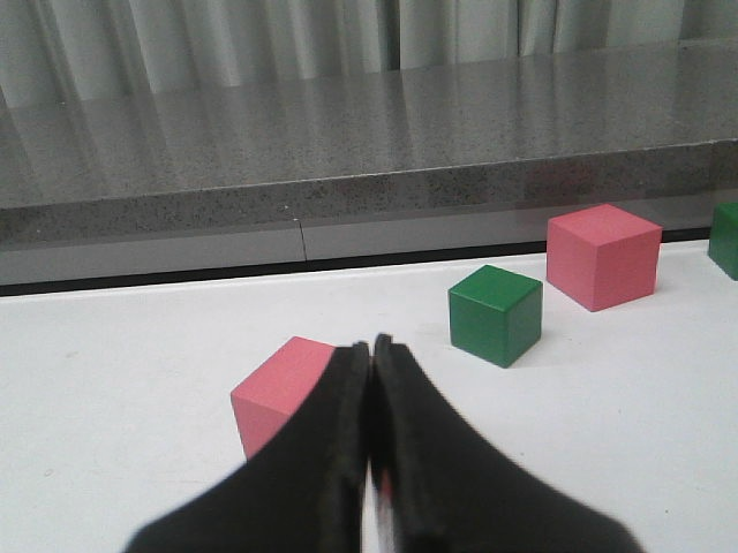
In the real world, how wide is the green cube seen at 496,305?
70 mm

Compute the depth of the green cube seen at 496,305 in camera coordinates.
386 mm

